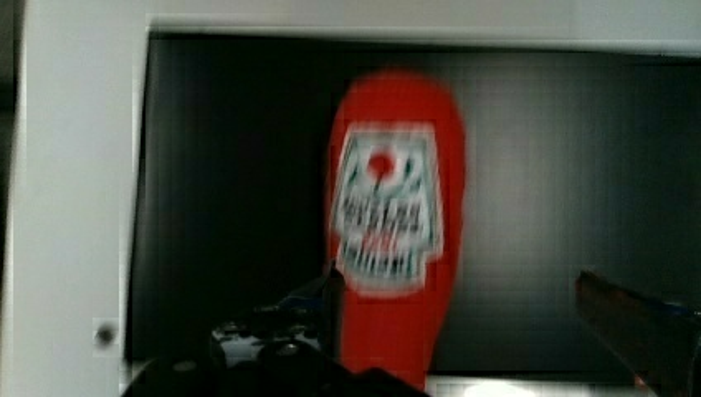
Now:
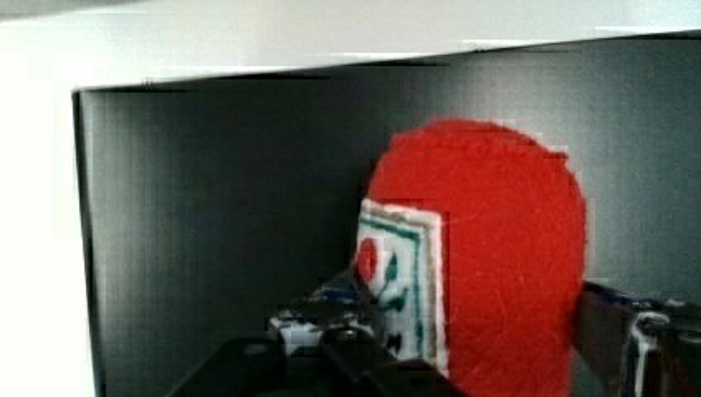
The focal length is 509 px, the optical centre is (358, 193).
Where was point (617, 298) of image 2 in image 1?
on the gripper
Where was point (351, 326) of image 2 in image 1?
on the gripper
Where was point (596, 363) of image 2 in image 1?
on the gripper
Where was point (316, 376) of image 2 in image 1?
on the gripper
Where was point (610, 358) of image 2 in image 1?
on the gripper
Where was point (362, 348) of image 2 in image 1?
on the gripper
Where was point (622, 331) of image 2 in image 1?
on the gripper
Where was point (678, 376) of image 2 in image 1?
on the gripper
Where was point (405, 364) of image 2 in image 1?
on the gripper
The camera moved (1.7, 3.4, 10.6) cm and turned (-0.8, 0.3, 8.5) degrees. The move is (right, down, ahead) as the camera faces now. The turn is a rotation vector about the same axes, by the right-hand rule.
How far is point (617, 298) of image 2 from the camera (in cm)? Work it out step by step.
Same point in image 1: it moves with the camera, so can't triangulate
Depth ≈ 13.7 cm
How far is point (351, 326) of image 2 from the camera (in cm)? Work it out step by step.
Same point in image 1: it moves with the camera, so can't triangulate
Depth ≈ 11.4 cm
